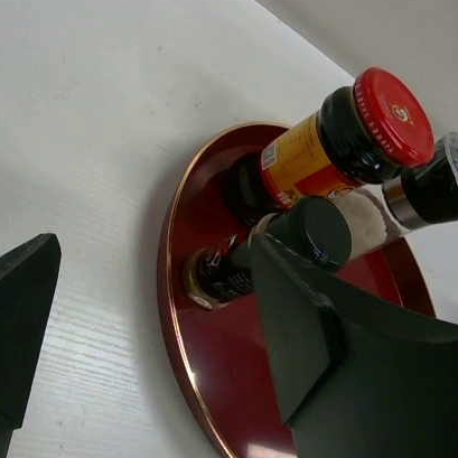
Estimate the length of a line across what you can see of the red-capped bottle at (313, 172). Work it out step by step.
Physical span ≈ 14.1 cm
Opposite edges: (241, 221), (417, 102)
Span in pixels = √((417 - 241)² + (221 - 102)²) = 212 px
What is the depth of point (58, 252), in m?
0.155
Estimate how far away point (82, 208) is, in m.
0.274
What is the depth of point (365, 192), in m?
0.338
